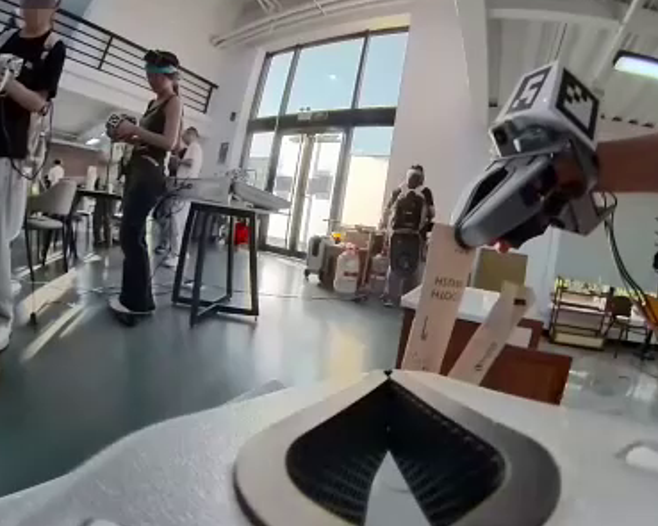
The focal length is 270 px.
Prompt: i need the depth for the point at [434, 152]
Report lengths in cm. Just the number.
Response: 322.9

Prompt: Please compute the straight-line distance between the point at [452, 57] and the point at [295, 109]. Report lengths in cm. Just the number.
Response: 309.0

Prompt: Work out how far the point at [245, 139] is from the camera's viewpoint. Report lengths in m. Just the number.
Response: 5.537

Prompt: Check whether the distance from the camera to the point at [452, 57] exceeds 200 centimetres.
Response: yep

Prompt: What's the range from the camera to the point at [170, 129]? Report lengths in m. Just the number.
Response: 1.416

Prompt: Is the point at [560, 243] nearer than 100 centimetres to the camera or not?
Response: nope

